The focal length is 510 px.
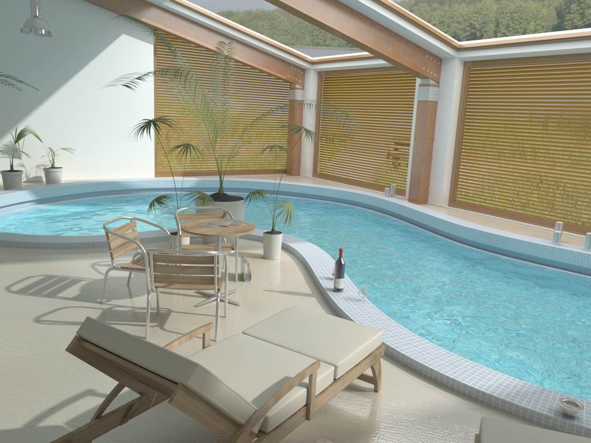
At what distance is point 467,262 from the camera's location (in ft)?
25.0

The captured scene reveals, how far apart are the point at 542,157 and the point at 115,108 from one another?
31.0 feet

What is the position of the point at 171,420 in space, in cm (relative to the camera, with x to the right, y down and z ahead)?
(-73, 116, 299)

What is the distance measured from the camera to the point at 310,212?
11.0 m

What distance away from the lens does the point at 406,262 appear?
7.50m

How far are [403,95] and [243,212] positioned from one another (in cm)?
694

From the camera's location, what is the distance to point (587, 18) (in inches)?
599

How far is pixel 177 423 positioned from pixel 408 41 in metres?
8.95

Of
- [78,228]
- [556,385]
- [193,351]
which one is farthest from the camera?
[78,228]

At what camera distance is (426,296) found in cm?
608

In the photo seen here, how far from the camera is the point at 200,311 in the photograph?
4.61m

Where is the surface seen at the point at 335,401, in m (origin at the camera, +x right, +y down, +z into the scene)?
(0.25, 1.15, 3.27)

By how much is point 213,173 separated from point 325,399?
39.1ft

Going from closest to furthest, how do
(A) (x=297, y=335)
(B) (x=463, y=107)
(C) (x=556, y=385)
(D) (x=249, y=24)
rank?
(A) (x=297, y=335) < (C) (x=556, y=385) < (B) (x=463, y=107) < (D) (x=249, y=24)

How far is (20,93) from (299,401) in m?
11.1

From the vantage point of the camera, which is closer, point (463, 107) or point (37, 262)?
point (37, 262)

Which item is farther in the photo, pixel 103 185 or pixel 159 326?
pixel 103 185

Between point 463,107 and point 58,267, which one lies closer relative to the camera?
point 58,267

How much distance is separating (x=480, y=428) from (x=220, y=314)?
2718 millimetres

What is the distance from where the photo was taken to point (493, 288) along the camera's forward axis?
6.51 metres

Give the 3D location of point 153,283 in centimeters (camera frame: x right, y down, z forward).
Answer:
(-112, 49, 404)

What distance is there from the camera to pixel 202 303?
4.76 meters

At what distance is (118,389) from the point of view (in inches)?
98.4
